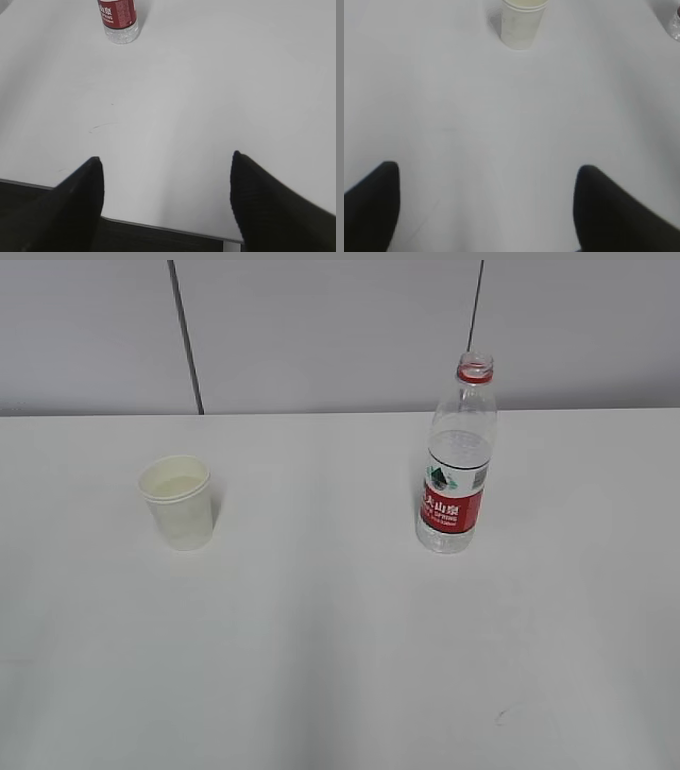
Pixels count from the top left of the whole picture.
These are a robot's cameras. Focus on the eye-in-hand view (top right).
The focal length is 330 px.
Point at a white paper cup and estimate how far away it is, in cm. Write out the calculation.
Position in the image: (524, 12)
Edge pixels: (501, 5), (540, 20)
Size in the image = sqrt((540 - 501)^2 + (20 - 5)^2) = 42 px
Actual size: about 5.8 cm
Depth = focal length * actual size / size in the image = 330 * 5.8 / 42 = 45.6 cm
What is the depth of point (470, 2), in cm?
56.6
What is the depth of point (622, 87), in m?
0.460
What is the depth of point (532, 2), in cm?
47.9
